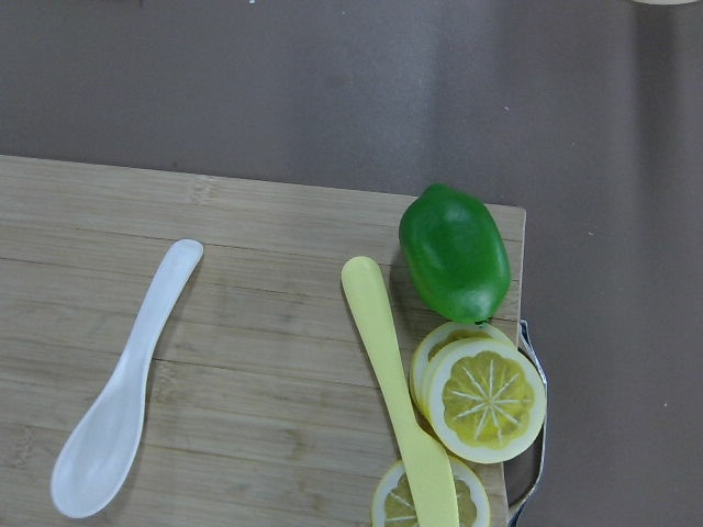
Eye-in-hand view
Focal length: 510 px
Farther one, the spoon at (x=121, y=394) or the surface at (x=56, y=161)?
The surface at (x=56, y=161)
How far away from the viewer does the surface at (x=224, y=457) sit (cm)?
About 27.1 cm
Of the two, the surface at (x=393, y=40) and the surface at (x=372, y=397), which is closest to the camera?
The surface at (x=372, y=397)
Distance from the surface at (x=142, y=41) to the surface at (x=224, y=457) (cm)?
About 27.2 cm
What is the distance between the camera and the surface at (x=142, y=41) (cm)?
About 34.1 cm
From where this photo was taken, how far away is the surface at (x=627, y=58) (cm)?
About 32.2 cm
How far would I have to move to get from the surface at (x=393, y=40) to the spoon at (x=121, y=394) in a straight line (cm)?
About 27.0 cm
